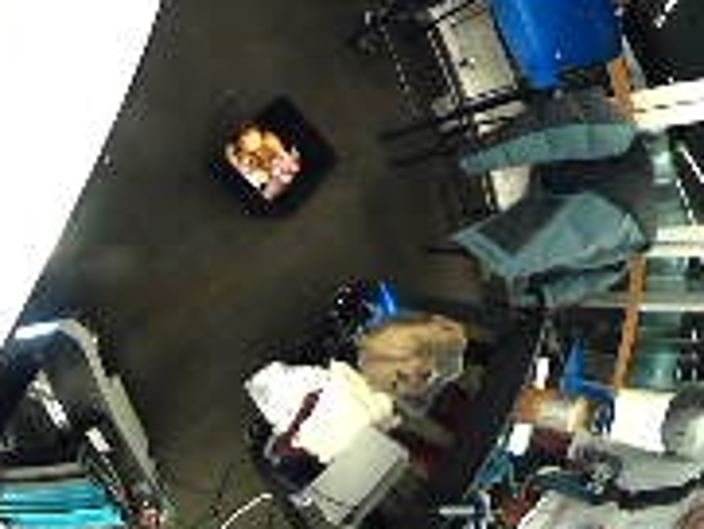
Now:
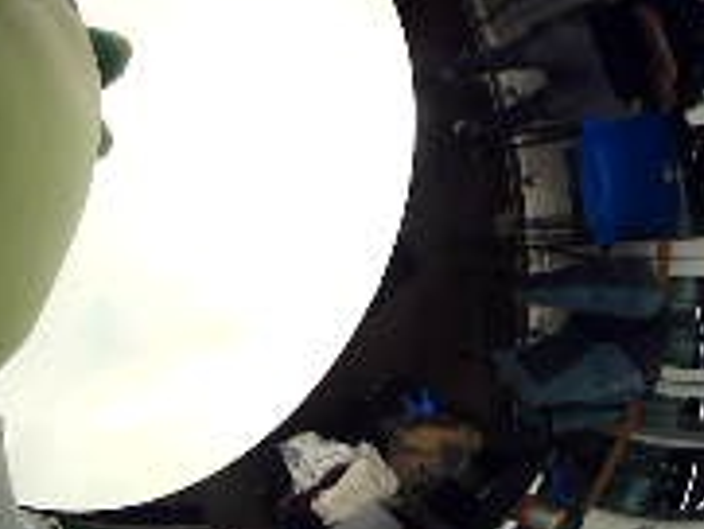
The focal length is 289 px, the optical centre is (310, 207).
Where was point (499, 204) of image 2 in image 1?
[433, 88]
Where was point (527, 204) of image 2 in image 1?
[465, 84]
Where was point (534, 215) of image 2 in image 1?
[476, 94]
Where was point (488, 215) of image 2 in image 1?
[422, 101]
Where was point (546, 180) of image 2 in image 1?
[480, 58]
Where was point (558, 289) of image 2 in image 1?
[508, 144]
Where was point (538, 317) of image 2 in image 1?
[504, 198]
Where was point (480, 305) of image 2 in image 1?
[435, 195]
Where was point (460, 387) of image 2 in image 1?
[438, 284]
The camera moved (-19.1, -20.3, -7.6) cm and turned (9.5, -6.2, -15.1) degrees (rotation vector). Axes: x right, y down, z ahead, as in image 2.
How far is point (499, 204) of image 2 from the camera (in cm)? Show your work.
Same point in image 1: (433, 88)
Lens distortion: too large to triangulate
Depth ≈ 177.4 cm
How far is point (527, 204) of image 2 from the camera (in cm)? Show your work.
Same point in image 1: (465, 84)
Lens distortion: too large to triangulate
Depth ≈ 183.4 cm
